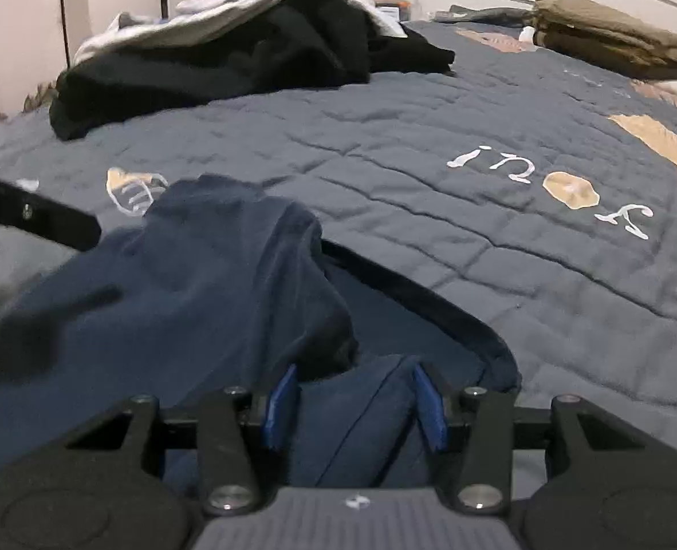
By my estimate, the surface at [634, 253] is 275 mm from the camera.
The surface at [115, 150] appears at a camera distance of 393 mm.
The z-distance from the camera to the surface at [539, 119] is 501 mm.
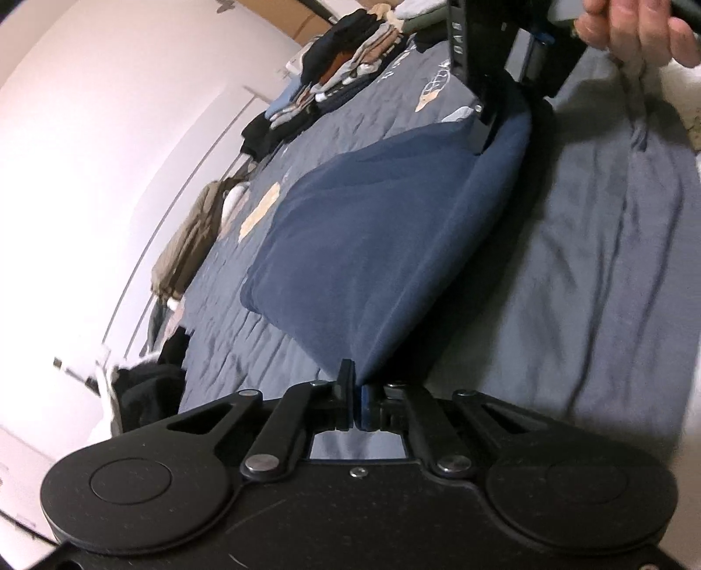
By my estimate, the surface at [611, 228] is 127 mm from the camera.
The surface at [573, 278] appears at a camera distance of 134 mm.
The z-distance from the camera to the surface at [165, 122] is 1458 mm.
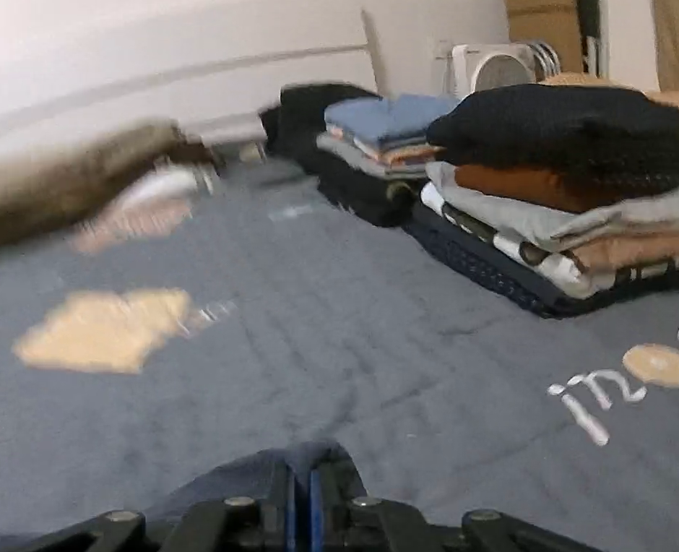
By my estimate, the surface at [27, 188] is 1019 mm from the camera.
The surface at [195, 225] appears at a camera distance of 944 mm.
The z-distance from the camera to the surface at [554, 58] is 1397 mm.
